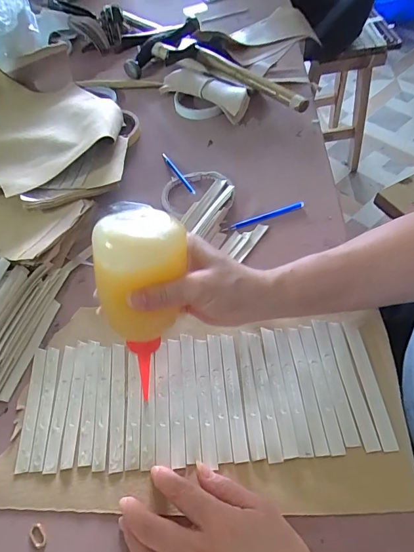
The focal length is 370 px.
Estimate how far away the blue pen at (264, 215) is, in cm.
45.5
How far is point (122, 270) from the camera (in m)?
0.271
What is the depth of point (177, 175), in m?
0.504
